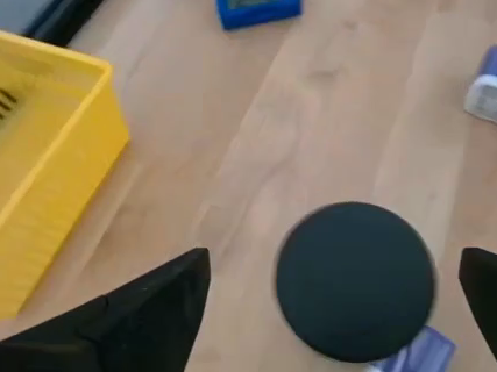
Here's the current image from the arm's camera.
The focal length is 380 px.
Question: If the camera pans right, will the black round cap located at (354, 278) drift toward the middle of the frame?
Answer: Yes.

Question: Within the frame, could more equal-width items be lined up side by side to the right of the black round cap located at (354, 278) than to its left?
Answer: No.

